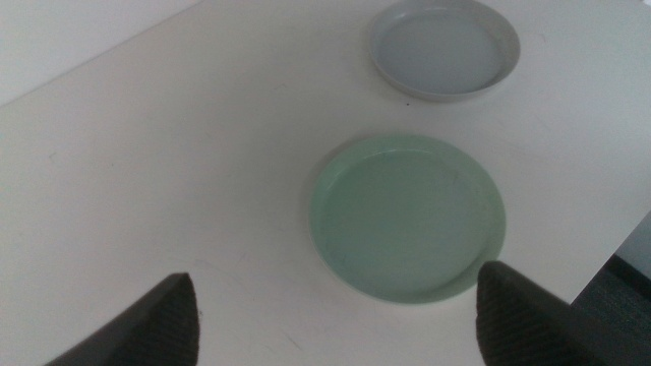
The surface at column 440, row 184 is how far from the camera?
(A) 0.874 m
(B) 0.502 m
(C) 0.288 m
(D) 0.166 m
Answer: (B) 0.502 m
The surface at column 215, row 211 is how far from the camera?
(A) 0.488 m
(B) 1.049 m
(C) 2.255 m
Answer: (A) 0.488 m
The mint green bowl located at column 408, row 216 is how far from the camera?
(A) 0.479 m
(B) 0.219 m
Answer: (A) 0.479 m
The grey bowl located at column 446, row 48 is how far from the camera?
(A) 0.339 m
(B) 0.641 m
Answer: (B) 0.641 m
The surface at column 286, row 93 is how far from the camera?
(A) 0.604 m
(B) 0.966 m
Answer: (A) 0.604 m
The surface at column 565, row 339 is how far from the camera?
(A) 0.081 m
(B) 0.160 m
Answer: (A) 0.081 m
